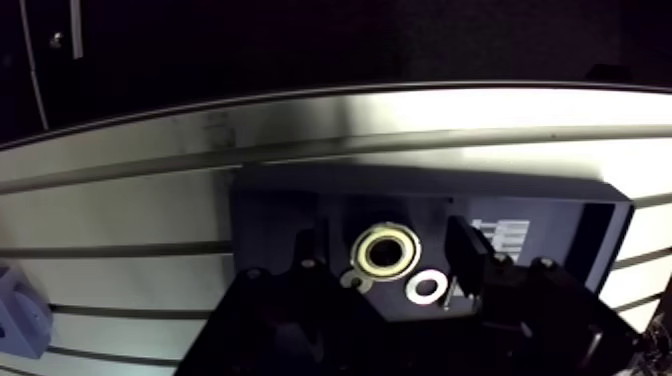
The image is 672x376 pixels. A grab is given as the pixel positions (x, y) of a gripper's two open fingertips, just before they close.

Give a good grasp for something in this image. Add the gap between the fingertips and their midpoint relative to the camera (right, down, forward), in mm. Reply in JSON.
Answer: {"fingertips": [[333, 263], [435, 228]], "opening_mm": 54, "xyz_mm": [31, 27, 189]}

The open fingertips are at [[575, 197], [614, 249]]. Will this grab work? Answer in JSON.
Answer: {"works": false, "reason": "finger_hits_object"}

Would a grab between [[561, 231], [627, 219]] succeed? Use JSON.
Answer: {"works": true}

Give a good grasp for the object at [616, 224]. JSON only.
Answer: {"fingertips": [[459, 207], [470, 152]]}

